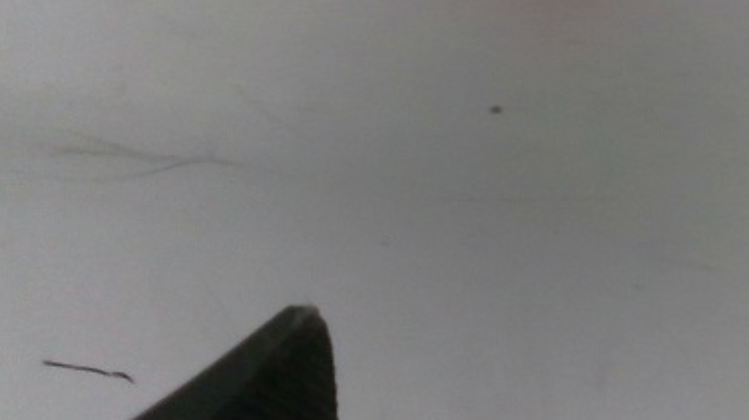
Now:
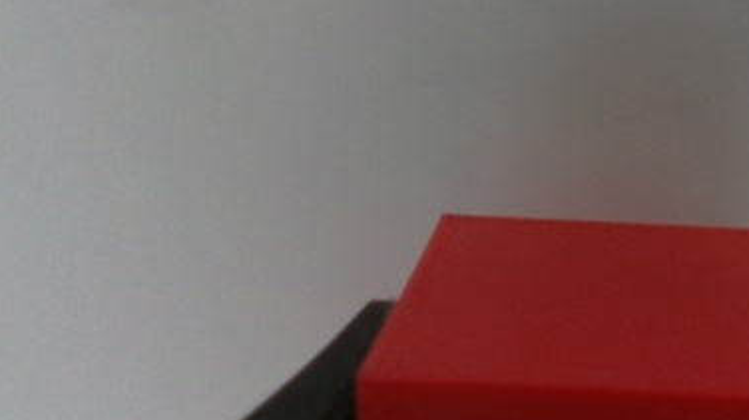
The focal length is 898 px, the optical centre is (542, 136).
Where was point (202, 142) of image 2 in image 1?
out of view
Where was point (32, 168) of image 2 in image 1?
out of view
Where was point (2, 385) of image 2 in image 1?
out of view
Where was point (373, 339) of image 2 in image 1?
on the gripper
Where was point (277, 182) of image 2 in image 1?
out of view
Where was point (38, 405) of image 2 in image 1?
out of view
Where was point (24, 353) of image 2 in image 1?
out of view
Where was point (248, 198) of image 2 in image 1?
out of view
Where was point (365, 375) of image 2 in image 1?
on the gripper
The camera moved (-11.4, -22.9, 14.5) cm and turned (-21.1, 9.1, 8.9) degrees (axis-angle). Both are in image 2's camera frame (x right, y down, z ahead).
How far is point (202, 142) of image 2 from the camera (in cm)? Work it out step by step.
Match in image 1: out of view, so can't triangulate
Estimated depth: about 15.4 cm
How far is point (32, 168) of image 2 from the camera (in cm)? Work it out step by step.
Match in image 1: out of view, so can't triangulate
Estimated depth: about 15.3 cm
